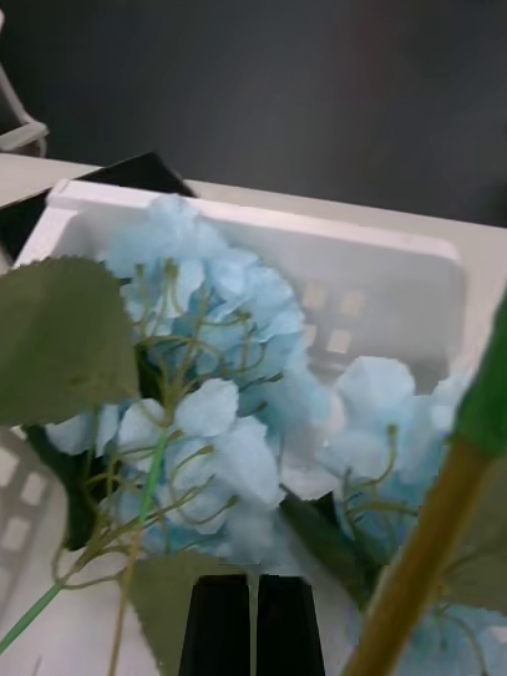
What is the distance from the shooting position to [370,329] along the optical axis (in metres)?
0.326

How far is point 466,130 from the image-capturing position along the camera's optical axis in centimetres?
196.8

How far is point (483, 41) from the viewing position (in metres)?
2.386

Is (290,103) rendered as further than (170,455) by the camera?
Yes

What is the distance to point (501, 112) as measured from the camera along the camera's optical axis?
2.057m

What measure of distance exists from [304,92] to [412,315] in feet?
6.546

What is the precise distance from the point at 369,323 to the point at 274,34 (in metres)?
2.417

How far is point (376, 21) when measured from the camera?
242.3 centimetres

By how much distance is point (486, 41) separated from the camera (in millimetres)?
2388

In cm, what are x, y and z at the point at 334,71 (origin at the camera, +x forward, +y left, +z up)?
(213.8, -35.4, 116.6)

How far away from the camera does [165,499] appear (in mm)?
232

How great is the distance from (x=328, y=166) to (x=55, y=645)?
1766 millimetres

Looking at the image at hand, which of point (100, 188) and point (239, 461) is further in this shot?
point (100, 188)

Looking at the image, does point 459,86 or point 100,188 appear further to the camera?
point 459,86

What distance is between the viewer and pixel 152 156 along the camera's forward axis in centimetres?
46.9

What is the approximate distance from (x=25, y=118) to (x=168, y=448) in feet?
2.994

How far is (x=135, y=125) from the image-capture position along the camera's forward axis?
1.846m

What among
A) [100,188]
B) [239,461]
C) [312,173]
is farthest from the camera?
[312,173]

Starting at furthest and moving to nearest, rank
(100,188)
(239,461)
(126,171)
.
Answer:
(126,171) > (100,188) > (239,461)

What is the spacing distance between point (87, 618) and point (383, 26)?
2.810 meters

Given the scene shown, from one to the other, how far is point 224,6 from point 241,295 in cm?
267.8

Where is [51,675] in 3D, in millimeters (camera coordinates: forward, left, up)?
(251, 106, -178)

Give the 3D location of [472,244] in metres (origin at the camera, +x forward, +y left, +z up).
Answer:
(0.454, -0.204, 0.087)
